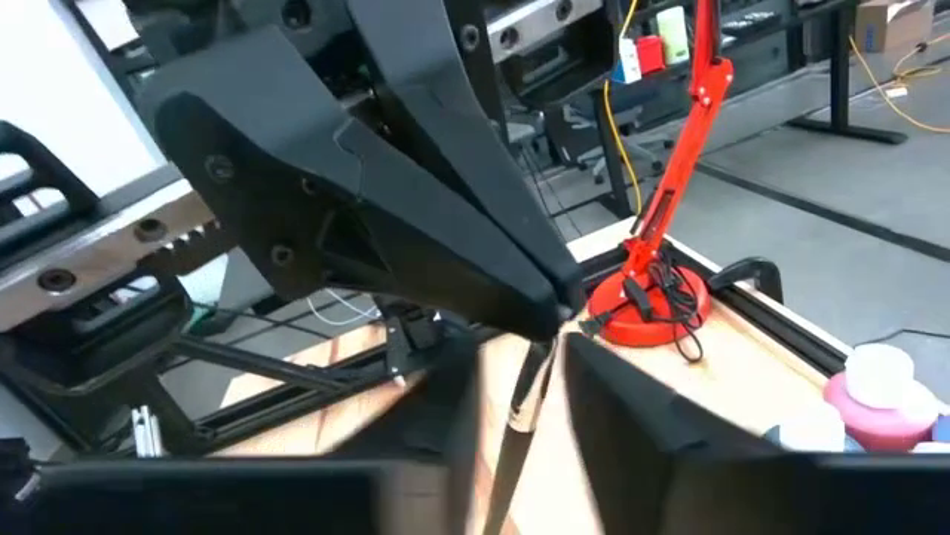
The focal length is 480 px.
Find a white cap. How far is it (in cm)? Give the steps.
Position in the image: (879, 364)
Endpoints: (879, 344), (879, 407)
Apparent size = 407 - 344 = 63 px
Actual size ≈ 3.4 cm
Depth = focal length · actual size / apparent size = 480 · 3.4 / 63 = 25.9 cm
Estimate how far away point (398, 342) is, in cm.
70.7
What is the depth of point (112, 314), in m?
0.12
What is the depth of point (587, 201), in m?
3.12
